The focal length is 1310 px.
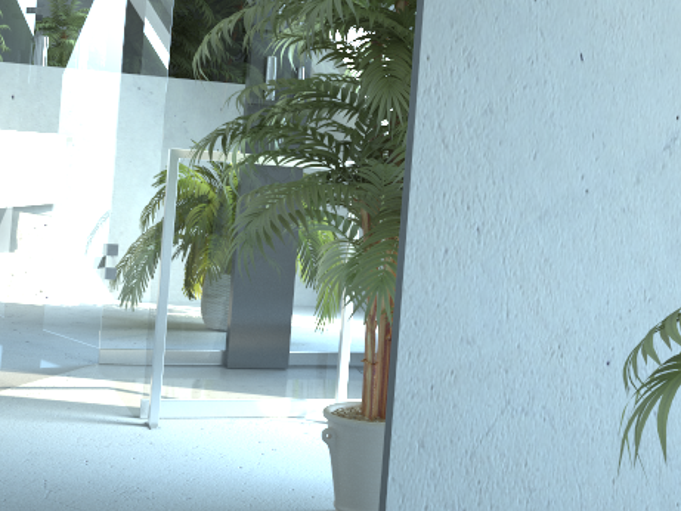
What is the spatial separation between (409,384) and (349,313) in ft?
0.50

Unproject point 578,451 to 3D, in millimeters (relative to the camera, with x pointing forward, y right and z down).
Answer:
(2215, 401, 330)

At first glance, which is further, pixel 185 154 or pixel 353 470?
pixel 353 470

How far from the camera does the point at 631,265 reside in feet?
7.26

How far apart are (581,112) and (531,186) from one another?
0.15 metres

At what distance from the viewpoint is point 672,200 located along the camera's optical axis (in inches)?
87.6

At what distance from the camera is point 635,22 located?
217 centimetres

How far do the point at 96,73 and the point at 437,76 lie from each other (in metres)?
0.53

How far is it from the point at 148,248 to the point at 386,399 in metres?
0.45

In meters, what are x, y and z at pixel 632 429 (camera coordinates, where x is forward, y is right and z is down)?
(2.24, 0.50, 0.30)

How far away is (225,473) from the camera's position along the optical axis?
2.05 m

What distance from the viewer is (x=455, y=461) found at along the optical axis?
215 centimetres

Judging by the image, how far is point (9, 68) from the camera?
1.90 meters

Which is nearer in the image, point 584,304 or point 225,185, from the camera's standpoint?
point 225,185

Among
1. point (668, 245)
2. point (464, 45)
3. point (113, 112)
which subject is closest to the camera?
point (113, 112)

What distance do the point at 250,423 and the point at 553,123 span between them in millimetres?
685

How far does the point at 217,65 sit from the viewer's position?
1985 millimetres

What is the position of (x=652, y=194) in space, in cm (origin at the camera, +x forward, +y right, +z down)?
(221, 53, -10)

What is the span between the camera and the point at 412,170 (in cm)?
208

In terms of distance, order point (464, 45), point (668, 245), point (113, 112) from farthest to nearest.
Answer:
point (668, 245), point (464, 45), point (113, 112)

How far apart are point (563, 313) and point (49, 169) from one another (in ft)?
2.82

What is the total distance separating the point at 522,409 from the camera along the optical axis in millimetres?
2176
